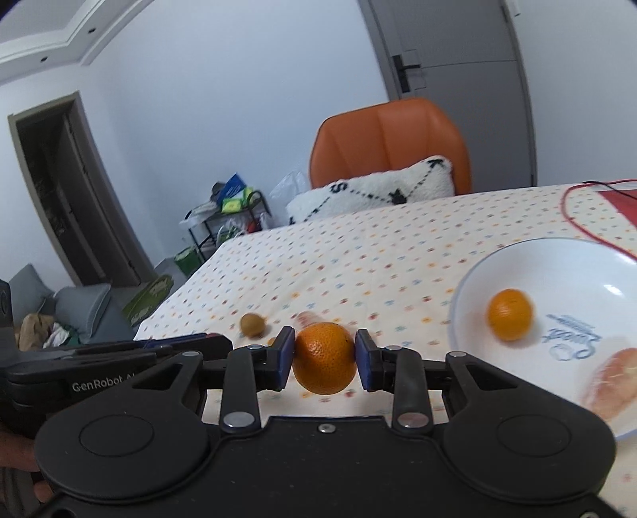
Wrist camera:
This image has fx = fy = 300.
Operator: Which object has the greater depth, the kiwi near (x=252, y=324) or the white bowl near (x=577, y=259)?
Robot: My answer is the kiwi.
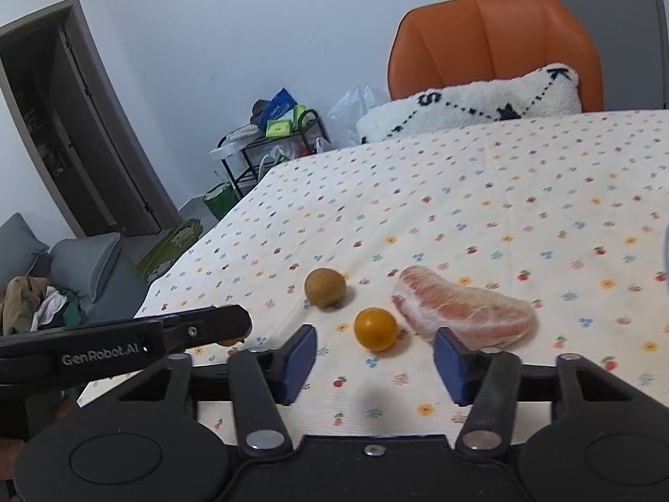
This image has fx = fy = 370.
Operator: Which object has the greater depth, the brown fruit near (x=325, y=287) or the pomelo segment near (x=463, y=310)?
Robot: My answer is the brown fruit.
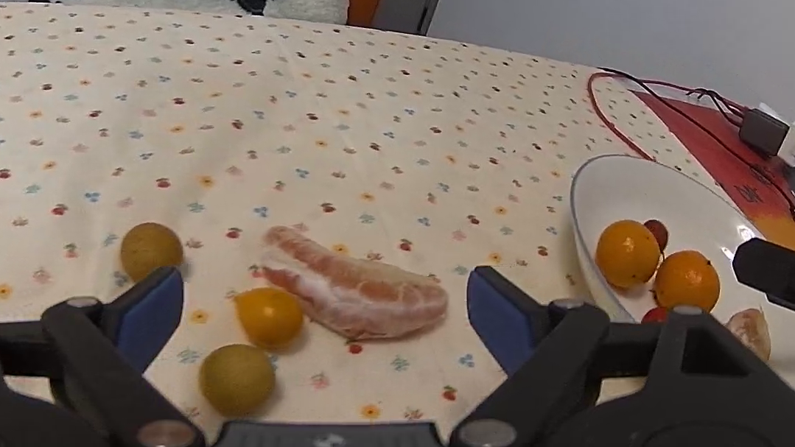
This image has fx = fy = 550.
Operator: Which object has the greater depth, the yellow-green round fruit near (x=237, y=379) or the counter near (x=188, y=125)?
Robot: My answer is the counter.
